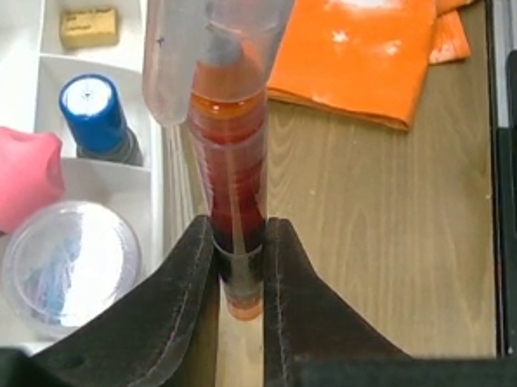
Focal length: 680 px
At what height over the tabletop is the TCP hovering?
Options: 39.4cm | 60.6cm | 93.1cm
39.4cm
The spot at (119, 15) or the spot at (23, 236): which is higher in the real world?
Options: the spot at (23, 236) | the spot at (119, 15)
the spot at (23, 236)
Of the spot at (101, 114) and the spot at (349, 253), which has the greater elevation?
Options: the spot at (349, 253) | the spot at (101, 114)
the spot at (101, 114)
